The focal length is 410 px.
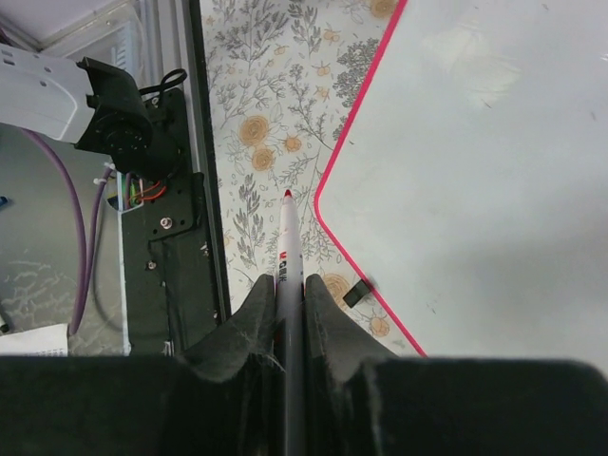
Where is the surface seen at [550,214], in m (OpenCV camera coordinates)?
(0.137, -0.008, 0.232)

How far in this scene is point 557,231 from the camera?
0.231 metres

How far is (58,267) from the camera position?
1.792 feet

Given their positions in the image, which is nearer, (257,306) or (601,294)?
(257,306)

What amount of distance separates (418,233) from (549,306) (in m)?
0.101

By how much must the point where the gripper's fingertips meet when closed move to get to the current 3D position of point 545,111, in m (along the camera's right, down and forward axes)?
(0.131, -0.081, 0.068)

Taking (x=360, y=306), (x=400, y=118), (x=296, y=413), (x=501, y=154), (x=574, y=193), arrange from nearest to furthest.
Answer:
(x=296, y=413) → (x=574, y=193) → (x=501, y=154) → (x=400, y=118) → (x=360, y=306)

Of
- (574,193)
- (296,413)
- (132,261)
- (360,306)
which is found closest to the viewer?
(296,413)

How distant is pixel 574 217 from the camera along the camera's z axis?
8.72 inches

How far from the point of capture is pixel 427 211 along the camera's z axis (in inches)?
11.91

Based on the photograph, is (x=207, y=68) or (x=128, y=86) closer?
(x=128, y=86)

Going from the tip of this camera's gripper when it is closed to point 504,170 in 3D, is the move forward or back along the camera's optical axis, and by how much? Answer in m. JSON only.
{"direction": "forward", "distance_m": 0.097}

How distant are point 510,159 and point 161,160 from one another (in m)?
0.375

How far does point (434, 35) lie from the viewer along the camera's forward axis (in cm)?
25.4

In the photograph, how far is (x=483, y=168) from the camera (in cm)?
25.7

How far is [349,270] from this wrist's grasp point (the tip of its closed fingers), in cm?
27.0

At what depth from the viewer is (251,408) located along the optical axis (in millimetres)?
66

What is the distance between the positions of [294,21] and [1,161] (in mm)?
517

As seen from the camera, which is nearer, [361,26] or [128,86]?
[128,86]

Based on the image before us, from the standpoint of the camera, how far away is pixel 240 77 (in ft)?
1.697

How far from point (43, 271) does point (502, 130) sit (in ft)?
1.912

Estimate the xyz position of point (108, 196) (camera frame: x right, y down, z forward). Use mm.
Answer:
(-263, -43, 545)

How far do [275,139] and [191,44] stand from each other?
8.23 inches

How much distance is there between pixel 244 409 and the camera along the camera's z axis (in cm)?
6.0

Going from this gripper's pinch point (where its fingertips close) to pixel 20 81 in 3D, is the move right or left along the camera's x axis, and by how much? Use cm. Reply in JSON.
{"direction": "left", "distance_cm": 22.9}

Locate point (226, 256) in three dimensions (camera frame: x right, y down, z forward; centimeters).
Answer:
(-8.8, 3.3, 46.3)

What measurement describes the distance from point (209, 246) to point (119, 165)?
0.131 metres
